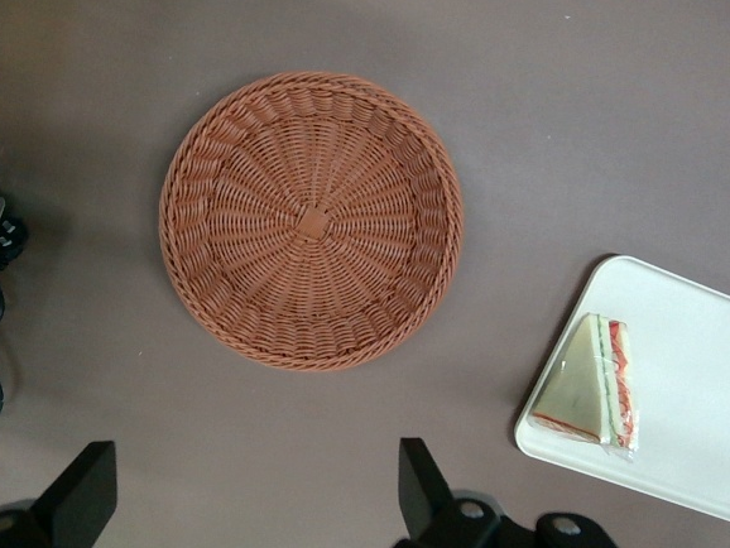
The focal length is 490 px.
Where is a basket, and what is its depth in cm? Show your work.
Position in the image: (313, 207)
Edges: (205, 115), (417, 328)
Size in pixels = sqrt((417 - 205)^2 + (328 - 115)^2) = 301 px
Actual size: about 29.4 cm
Distance from the camera = focal length * actual size / size in pixels = 490 * 29.4 / 301 = 47.9 cm
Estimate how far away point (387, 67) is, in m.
0.50
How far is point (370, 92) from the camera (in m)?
0.46
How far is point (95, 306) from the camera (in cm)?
53.8
